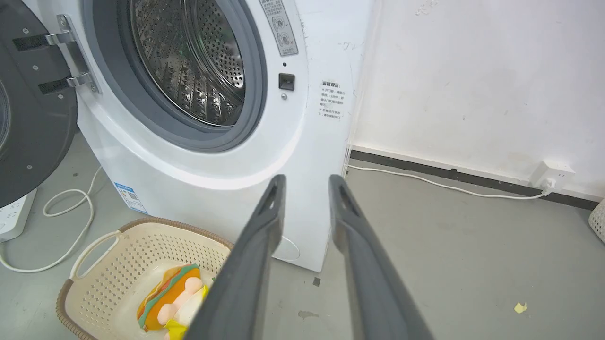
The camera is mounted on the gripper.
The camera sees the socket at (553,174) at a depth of 728 mm.
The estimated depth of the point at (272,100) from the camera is 346 mm.
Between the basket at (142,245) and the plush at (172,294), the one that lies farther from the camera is the basket.
